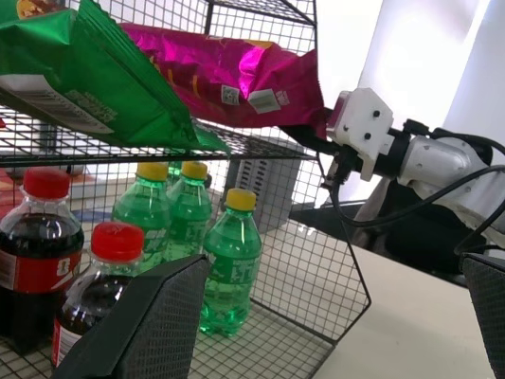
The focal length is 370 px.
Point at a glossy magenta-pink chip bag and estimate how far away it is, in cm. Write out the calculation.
Pixel: (235, 82)
Edges: (217, 121), (228, 39)
Apparent size = sqrt((228 - 217)^2 + (121 - 39)^2) = 83 px
Physical size: about 6.3 cm
Distance = focal length * physical size / apparent size = 370 * 6.3 / 83 = 28.1 cm
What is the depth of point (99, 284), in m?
0.23
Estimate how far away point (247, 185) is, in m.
0.67
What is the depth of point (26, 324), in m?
0.30
